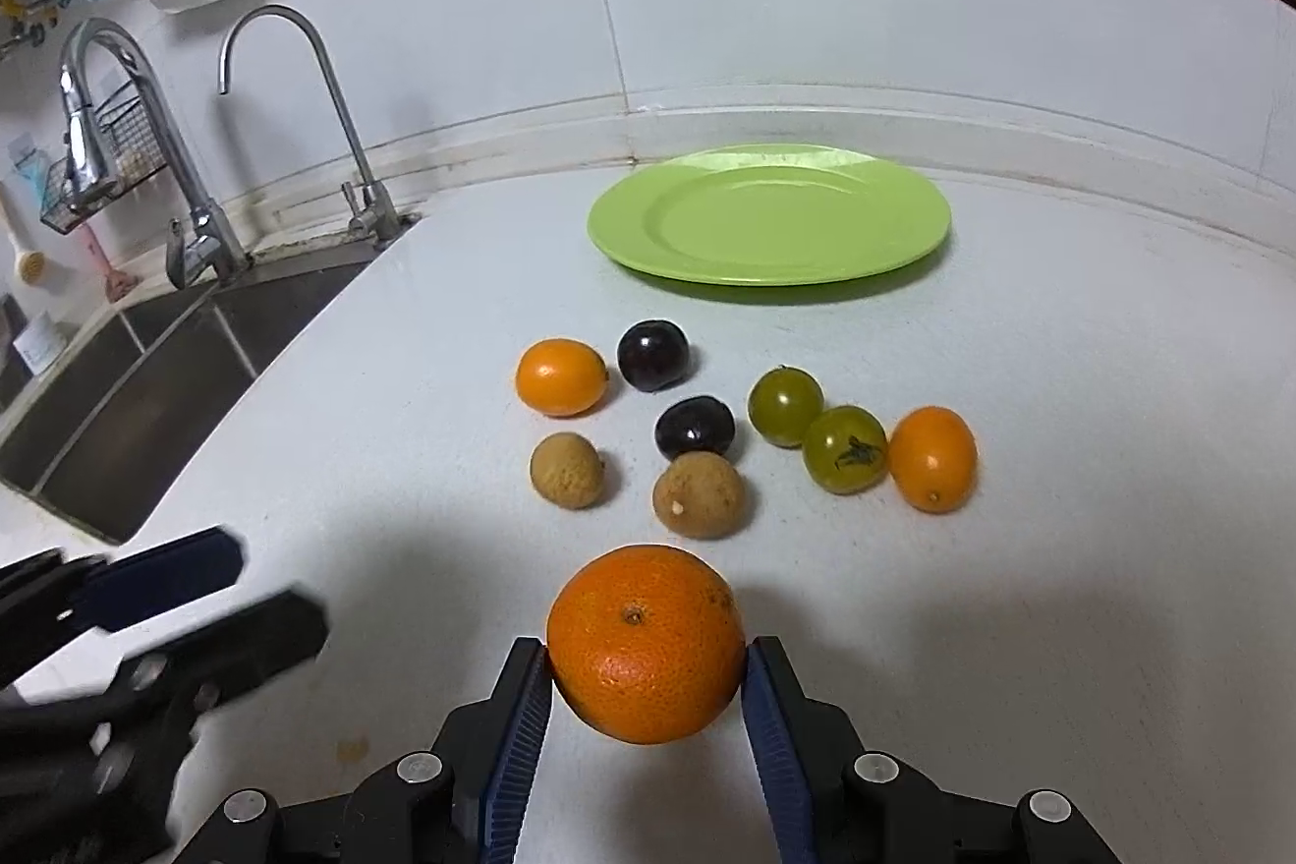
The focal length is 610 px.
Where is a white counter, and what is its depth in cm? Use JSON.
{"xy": [1080, 602], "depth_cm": 15.3}
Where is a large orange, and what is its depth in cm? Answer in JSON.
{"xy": [645, 646], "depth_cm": 10.4}
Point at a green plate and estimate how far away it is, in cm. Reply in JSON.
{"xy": [770, 218], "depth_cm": 33.9}
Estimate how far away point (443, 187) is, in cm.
52.0
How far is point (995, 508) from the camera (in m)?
0.183
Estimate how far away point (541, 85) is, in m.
0.434
